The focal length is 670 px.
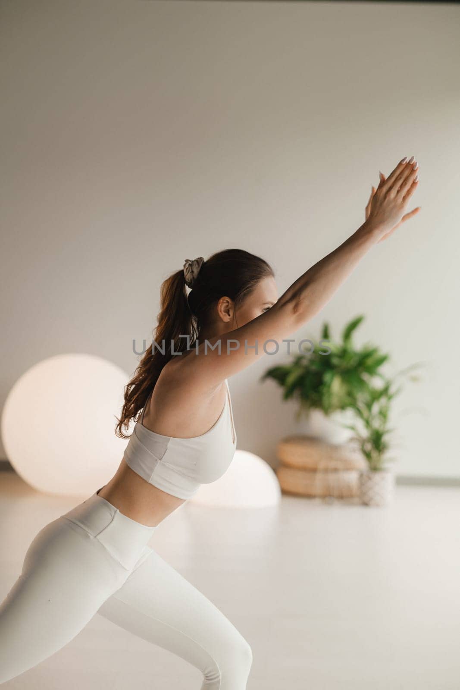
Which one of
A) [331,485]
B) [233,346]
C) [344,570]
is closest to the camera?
[233,346]

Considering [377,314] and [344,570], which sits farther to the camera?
[377,314]

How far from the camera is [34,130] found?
4500 millimetres

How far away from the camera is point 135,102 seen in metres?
4.48

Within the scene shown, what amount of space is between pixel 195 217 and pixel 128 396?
319cm

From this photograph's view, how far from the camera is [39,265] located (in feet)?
14.9

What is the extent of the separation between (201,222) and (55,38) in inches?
61.5

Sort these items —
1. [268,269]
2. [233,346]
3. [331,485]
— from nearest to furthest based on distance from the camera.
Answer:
[233,346] → [268,269] → [331,485]

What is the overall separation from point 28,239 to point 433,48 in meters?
2.98

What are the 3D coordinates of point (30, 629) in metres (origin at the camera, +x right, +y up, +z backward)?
(-0.35, -0.49, -1.15)

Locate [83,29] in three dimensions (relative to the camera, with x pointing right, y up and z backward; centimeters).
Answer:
(-98, 211, -445)

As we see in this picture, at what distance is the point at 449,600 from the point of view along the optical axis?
2.60 metres

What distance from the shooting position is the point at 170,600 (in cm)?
135

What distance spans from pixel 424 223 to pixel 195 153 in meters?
1.61

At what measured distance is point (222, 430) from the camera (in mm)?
1301

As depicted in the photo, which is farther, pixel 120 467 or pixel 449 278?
pixel 449 278

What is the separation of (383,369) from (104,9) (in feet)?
10.0

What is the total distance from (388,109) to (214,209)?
1.33m

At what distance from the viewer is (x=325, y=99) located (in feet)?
14.6

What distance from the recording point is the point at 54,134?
14.8 feet

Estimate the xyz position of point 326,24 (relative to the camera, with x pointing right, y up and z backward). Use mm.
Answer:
(639, 2120, -4410)

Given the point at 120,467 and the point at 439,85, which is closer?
the point at 120,467

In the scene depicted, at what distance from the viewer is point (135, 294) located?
179 inches
